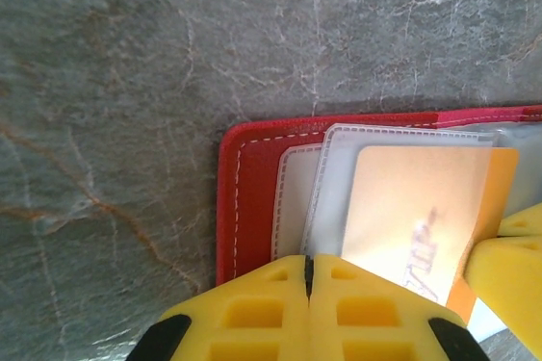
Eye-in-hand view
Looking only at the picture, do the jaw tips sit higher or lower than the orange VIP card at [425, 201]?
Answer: In the picture, the jaw tips appear lower than the orange VIP card at [425, 201].
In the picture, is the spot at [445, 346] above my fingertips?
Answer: No.
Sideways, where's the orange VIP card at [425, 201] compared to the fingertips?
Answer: Roughly 32 millimetres right.
